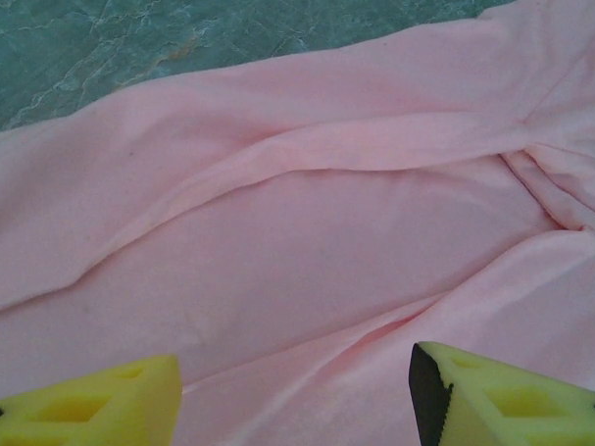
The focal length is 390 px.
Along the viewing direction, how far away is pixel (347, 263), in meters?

0.196 meters.

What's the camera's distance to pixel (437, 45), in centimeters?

24.9 centimeters.

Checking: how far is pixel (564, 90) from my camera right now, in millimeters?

249 millimeters.

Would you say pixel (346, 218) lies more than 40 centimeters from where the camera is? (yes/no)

No.

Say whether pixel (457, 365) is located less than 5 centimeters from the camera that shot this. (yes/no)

No.

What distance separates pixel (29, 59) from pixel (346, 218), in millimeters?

199 millimeters.

